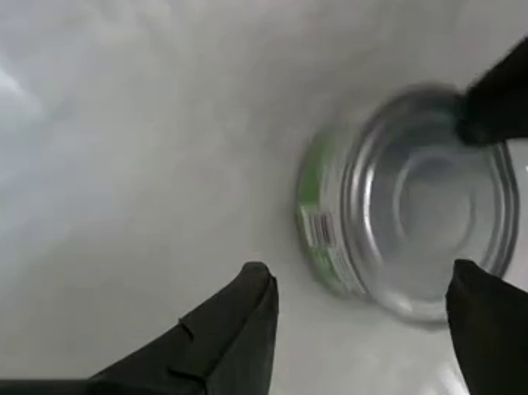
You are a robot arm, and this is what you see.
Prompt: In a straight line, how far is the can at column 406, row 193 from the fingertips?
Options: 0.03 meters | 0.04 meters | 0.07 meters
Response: 0.07 meters

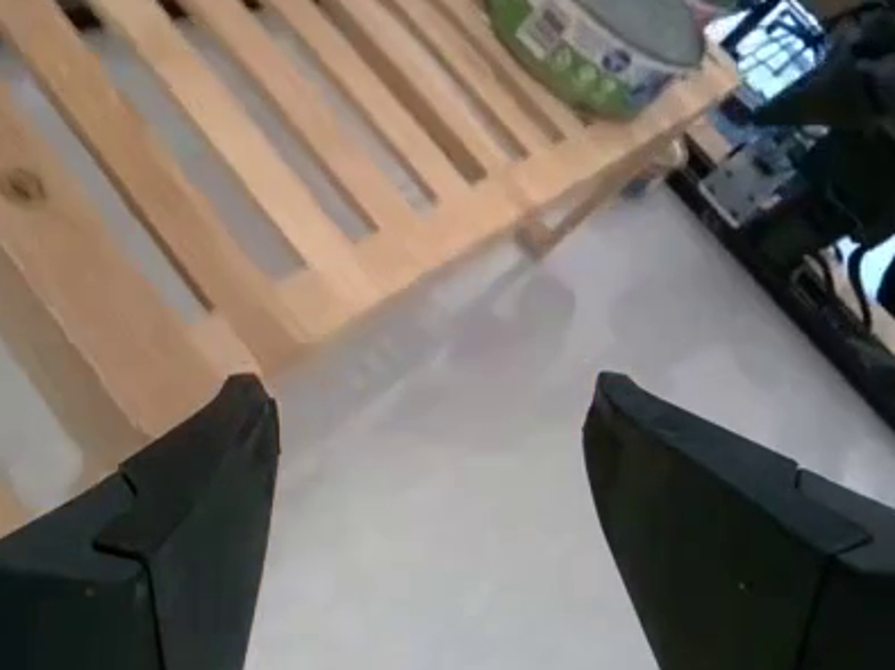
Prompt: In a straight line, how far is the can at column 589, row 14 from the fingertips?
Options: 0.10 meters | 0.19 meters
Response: 0.19 meters

